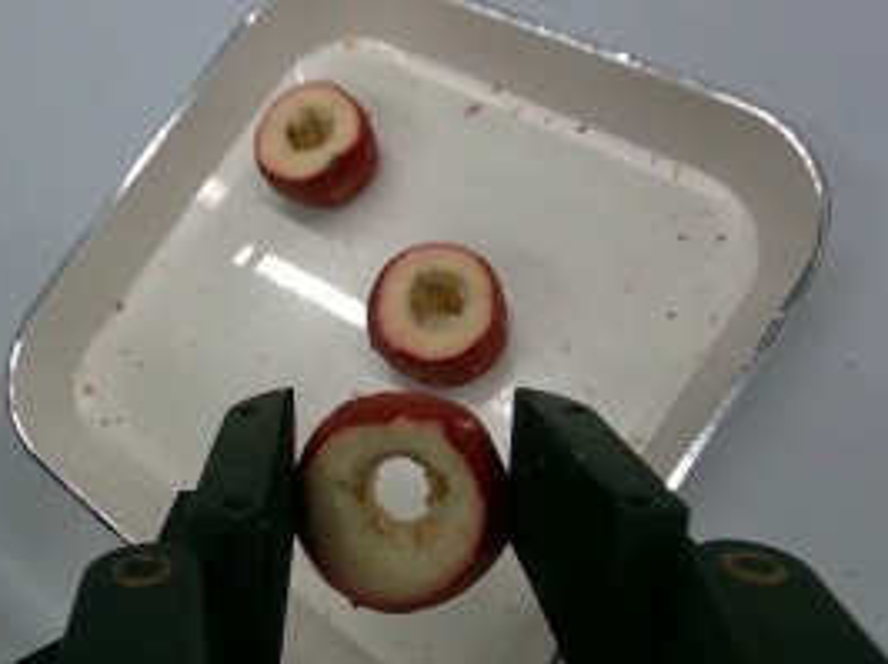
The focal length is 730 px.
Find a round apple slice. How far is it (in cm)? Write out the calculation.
Location: (398, 562)
Edges: (398, 391), (408, 608)
Size in pixels = √((408 − 398)² + (608 − 391)²) = 217 px
True size ≈ 2.5 cm
Distance = focal length × true size / size in pixels = 730 × 2.5 / 217 = 8.4 cm
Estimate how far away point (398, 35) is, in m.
0.19
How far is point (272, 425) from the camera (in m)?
0.09
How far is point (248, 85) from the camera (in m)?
0.20
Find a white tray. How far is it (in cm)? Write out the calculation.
Location: (622, 181)
Edges: (49, 288), (825, 204)
Size in pixels = √((825 − 49)² + (288 − 204)²) = 781 px
True size ≈ 17.7 cm
Distance = focal length × true size / size in pixels = 730 × 17.7 / 781 = 16.5 cm
